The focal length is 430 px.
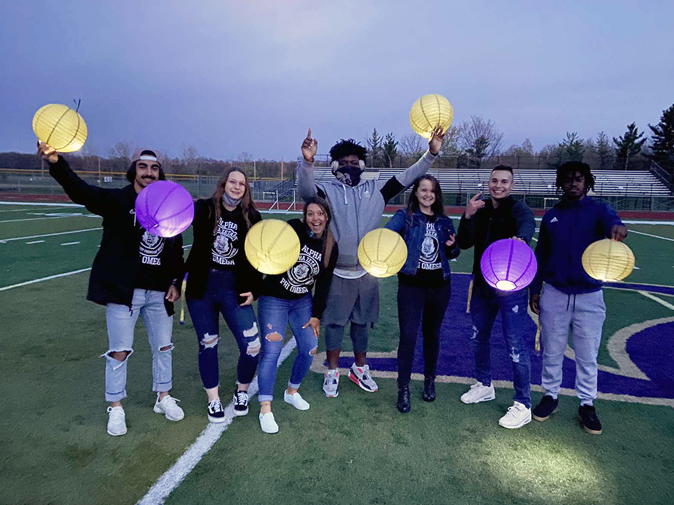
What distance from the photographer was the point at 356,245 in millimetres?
3539

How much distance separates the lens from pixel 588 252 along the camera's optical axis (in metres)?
2.93

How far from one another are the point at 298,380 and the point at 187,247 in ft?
28.5

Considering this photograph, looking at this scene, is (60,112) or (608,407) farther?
(608,407)

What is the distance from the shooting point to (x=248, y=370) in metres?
3.41

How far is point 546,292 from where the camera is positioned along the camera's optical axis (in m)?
3.44

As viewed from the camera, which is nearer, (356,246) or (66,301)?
(356,246)

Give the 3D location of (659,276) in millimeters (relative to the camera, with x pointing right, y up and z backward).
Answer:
(6608, -483, -8883)

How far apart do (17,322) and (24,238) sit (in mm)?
8350

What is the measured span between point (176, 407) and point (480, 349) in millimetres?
2521

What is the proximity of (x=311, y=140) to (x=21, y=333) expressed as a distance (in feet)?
14.3

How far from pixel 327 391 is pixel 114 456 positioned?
1670 mm

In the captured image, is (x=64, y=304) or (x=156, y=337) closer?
(x=156, y=337)

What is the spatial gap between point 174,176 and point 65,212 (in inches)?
641

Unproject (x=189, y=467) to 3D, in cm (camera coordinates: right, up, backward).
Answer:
(-93, -136, -274)

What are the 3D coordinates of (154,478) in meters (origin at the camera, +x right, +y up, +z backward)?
(-1.11, -1.37, -2.62)

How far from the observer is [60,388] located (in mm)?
3820

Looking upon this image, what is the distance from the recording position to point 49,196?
31.9 metres

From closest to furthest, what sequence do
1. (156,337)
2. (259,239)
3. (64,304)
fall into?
1. (259,239)
2. (156,337)
3. (64,304)

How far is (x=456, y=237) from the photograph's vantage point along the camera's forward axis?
11.5ft

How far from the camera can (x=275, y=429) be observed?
3170 millimetres

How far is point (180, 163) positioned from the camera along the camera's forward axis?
6612 centimetres

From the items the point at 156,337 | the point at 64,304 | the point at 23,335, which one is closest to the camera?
the point at 156,337
